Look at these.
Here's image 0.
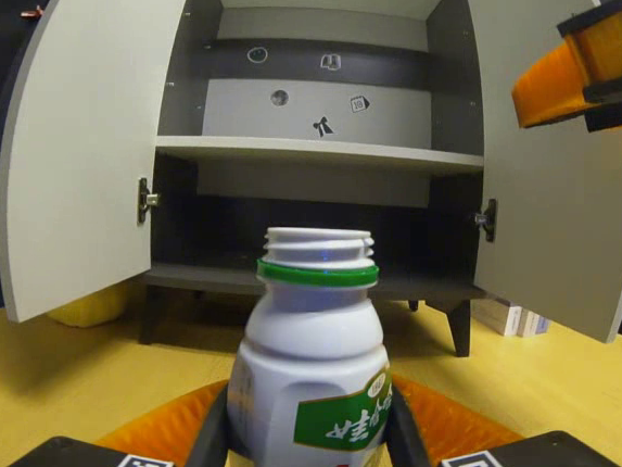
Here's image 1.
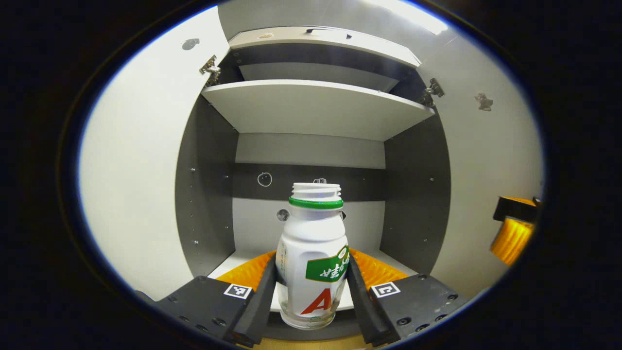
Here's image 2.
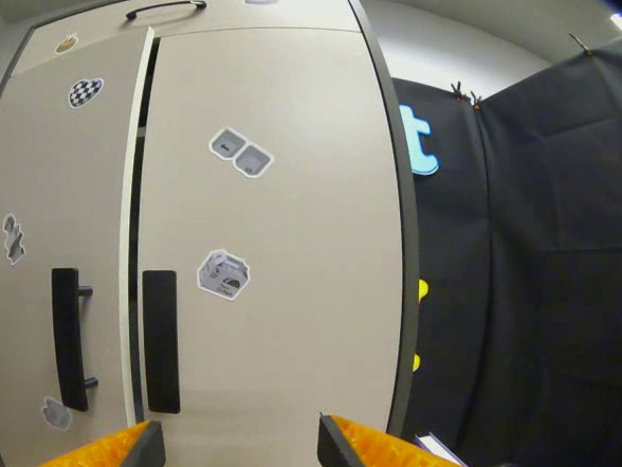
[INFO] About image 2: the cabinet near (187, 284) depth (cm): 26
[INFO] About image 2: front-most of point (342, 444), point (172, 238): point (342, 444)
